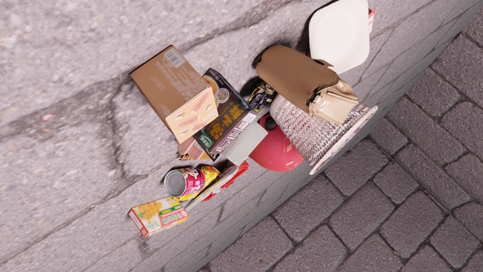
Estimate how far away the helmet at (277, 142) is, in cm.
102.9
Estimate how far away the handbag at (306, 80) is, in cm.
69.2
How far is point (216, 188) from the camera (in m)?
1.026
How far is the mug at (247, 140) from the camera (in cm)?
81.0
